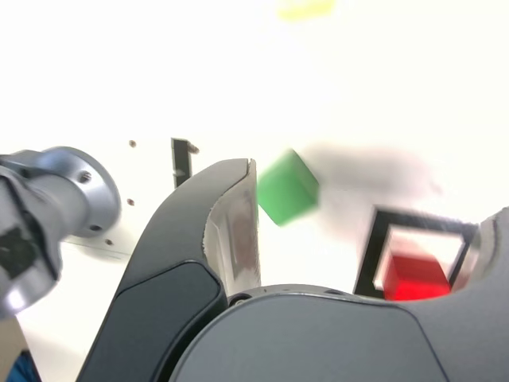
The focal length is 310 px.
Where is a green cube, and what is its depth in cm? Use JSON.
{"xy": [287, 186], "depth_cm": 24.0}
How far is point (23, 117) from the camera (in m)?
0.316
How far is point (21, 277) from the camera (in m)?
0.254
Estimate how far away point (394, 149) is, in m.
0.251
